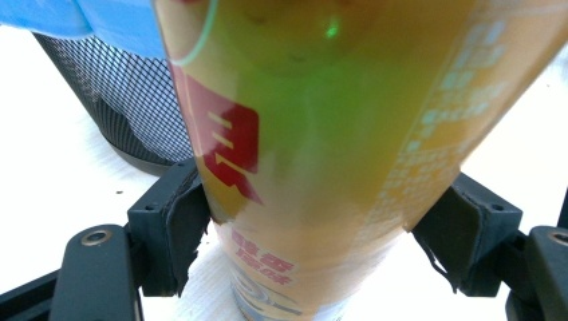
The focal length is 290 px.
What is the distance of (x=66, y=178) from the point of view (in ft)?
0.714

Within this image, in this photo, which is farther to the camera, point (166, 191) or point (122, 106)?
point (122, 106)

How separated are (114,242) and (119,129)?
16.3 centimetres

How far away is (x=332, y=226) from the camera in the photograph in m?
0.059

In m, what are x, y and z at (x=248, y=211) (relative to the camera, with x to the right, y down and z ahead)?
(-0.008, 0.011, 0.061)

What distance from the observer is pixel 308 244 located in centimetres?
6.4

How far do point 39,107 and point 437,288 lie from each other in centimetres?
35.9

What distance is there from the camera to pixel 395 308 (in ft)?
0.547

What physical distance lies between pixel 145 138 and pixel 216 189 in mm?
157

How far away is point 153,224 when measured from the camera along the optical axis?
0.068 meters

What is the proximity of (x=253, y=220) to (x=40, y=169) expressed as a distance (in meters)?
0.242

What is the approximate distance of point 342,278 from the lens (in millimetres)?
79

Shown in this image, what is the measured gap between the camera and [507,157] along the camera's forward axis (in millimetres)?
252

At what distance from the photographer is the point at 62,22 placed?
11.2cm

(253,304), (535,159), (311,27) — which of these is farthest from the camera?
(535,159)

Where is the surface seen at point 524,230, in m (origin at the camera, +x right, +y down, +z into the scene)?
(0.170, 0.049, 0.203)

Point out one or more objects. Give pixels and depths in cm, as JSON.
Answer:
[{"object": "can", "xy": [315, 134], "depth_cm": 4.2}]

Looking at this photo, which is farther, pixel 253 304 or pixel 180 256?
pixel 253 304
